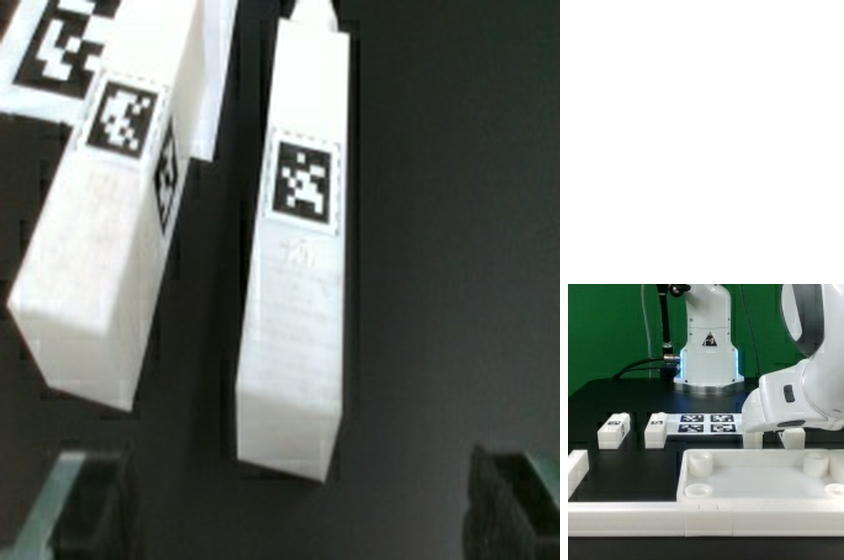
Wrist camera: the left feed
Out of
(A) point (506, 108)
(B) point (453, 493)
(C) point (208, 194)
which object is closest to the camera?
(B) point (453, 493)

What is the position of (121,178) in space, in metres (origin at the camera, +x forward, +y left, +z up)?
(0.134, 0.055, 0.018)

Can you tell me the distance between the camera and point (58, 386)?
0.14 m

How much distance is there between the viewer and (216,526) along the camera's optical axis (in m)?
0.13

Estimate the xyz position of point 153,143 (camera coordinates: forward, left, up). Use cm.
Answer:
(14.1, 4.7, 2.6)

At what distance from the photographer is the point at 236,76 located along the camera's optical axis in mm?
202

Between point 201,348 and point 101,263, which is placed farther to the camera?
point 201,348

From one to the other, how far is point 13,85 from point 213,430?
14.1 cm

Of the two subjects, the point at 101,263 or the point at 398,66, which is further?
the point at 398,66

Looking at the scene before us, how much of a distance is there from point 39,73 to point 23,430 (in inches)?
4.25

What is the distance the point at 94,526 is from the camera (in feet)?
0.22

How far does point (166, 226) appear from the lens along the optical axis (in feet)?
0.52

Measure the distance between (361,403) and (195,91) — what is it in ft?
0.35

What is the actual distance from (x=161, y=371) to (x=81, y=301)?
0.04 meters

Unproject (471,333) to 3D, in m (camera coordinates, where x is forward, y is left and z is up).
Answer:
(0.159, -0.075, -0.013)

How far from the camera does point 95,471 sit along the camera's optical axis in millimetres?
76

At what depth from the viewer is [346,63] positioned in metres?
0.16

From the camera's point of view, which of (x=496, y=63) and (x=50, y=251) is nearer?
(x=50, y=251)

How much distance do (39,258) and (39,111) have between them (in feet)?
0.28

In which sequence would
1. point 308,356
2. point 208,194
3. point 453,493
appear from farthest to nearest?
point 208,194
point 453,493
point 308,356

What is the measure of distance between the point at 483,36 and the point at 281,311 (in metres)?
0.18

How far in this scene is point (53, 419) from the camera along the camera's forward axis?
0.14m

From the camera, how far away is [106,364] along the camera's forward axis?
12.3 centimetres
